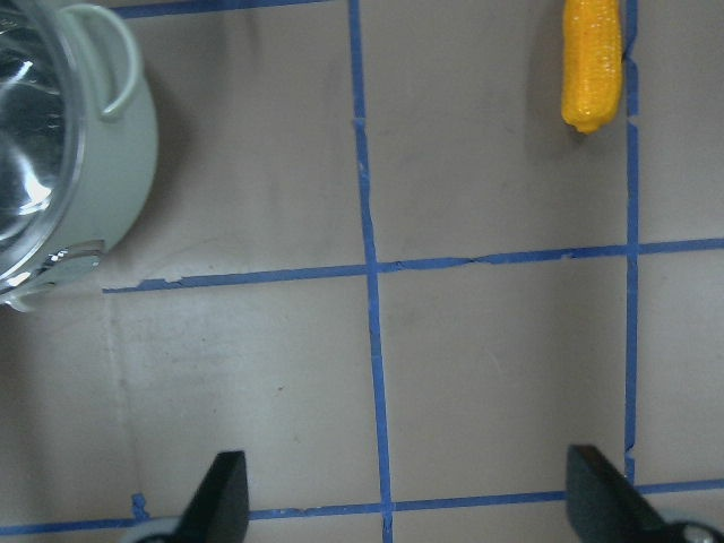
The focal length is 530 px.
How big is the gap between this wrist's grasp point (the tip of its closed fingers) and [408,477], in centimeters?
31.8

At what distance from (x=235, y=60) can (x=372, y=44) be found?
0.328ft

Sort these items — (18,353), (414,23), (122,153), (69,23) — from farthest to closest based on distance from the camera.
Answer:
(18,353), (414,23), (122,153), (69,23)

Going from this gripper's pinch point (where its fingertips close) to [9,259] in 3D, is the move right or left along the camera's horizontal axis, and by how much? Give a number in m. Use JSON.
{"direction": "left", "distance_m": 0.226}

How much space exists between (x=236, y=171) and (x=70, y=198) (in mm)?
119

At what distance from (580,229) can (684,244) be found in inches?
3.40

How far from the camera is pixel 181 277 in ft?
1.353

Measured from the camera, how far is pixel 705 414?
1.474 feet

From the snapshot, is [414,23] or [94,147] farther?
[414,23]

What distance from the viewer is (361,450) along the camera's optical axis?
1.465 feet

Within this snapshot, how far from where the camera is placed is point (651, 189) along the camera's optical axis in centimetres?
40.9

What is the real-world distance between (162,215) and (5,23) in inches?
6.14

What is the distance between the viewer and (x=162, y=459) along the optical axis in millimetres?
443

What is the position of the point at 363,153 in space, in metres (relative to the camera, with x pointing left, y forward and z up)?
(0.001, 0.397, 0.089)

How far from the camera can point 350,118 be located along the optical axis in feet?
1.285

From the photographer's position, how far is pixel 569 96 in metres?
0.379

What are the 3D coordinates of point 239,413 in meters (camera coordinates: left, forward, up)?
(0.104, 0.437, -0.118)

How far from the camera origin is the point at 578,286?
0.423 meters

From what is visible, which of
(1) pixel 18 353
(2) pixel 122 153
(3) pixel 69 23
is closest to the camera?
(3) pixel 69 23

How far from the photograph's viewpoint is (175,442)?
440 millimetres

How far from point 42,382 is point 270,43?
1.065ft

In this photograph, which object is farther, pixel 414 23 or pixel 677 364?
pixel 677 364

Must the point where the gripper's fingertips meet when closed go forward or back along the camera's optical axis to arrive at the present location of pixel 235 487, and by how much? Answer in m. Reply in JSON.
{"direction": "back", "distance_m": 0.026}

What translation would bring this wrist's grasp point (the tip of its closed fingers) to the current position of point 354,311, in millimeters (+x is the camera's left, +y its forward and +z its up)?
(20, 262, 25)

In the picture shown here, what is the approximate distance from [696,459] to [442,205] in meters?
0.319

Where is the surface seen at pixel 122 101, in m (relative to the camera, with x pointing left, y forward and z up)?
(0.152, 0.330, 0.107)
